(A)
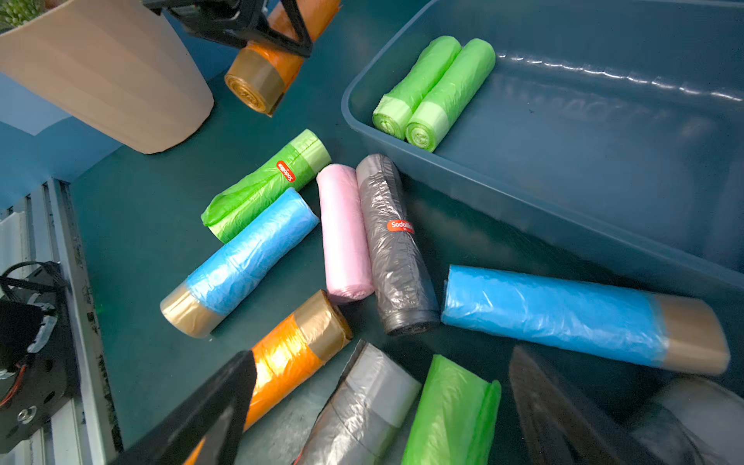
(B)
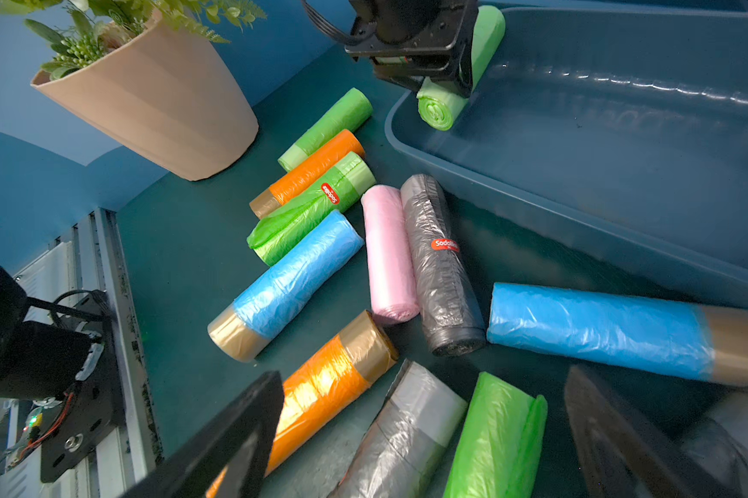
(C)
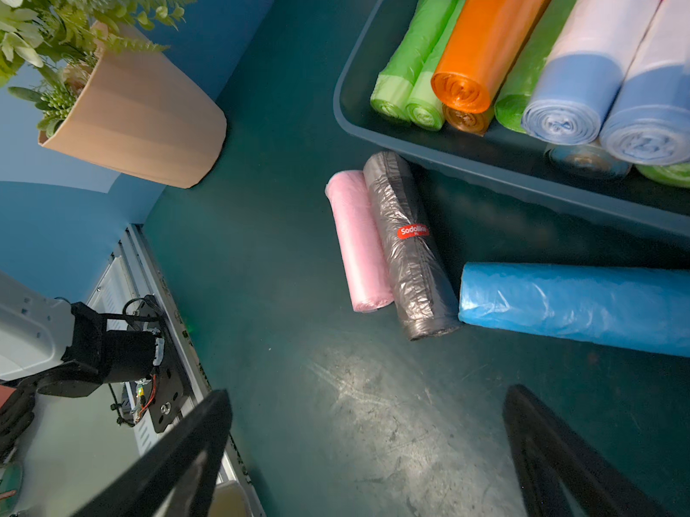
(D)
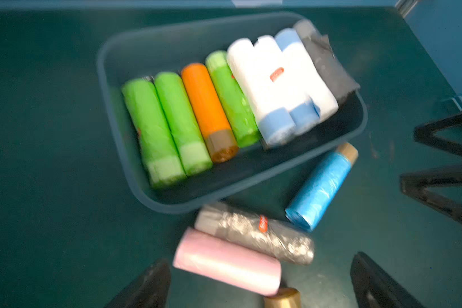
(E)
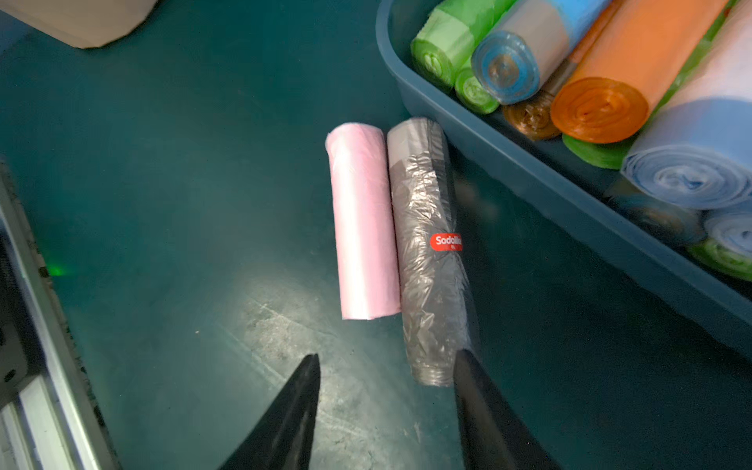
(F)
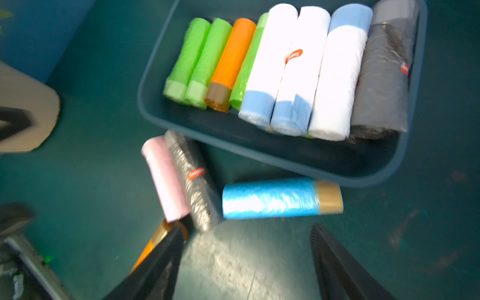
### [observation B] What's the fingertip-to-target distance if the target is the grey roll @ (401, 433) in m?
0.112

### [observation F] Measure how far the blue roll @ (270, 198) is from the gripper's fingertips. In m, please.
0.127

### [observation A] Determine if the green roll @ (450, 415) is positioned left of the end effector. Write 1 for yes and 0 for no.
0

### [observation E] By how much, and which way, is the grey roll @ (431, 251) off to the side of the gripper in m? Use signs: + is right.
0.030

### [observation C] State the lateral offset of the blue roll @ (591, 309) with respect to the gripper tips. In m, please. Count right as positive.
0.131

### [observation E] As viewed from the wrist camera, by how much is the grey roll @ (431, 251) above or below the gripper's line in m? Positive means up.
0.002

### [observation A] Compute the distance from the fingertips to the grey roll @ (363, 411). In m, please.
0.092

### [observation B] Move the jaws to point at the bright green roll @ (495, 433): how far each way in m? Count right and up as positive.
[0.045, -0.090]

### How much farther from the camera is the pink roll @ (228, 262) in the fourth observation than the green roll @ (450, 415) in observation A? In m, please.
0.068

